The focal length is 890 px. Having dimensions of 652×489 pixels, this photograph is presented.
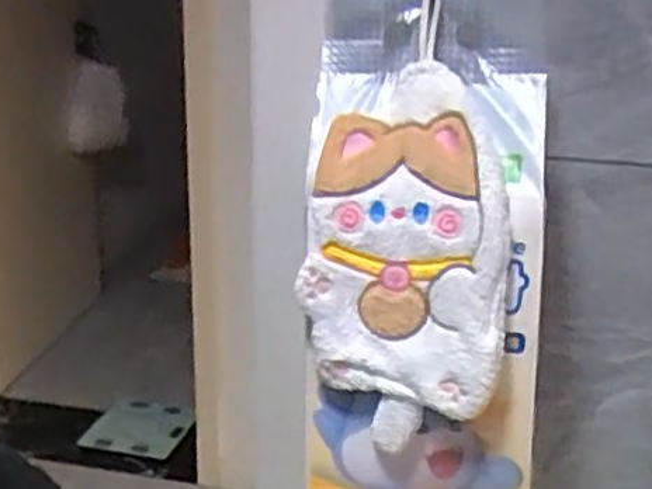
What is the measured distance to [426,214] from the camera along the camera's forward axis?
565mm

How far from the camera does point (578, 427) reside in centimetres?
70.5

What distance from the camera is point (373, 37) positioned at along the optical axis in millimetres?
610

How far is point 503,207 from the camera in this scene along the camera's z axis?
0.560 m

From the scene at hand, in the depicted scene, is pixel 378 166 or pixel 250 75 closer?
pixel 378 166

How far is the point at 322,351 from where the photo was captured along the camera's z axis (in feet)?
1.935

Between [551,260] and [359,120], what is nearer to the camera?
[359,120]

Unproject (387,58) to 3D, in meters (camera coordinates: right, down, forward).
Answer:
(0.042, -0.127, 0.606)

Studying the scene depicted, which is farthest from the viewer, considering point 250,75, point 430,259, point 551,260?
point 250,75

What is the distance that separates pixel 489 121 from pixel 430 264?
4.01 inches

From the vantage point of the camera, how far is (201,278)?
6.916 feet

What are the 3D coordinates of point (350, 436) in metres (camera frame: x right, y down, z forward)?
(0.017, 0.133, 0.619)

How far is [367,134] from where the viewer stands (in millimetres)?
580

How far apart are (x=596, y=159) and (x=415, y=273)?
166 mm

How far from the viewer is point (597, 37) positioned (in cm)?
59.7

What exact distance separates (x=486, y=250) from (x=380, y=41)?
0.165 meters

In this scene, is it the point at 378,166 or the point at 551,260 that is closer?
the point at 378,166

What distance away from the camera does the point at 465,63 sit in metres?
0.597

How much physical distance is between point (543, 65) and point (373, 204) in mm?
145

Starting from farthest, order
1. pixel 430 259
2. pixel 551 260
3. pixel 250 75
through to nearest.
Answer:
1. pixel 250 75
2. pixel 551 260
3. pixel 430 259

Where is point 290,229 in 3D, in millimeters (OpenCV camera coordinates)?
(-71, -29, 1768)

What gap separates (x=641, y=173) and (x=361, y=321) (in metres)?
0.226

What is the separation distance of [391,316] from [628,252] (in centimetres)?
19.2
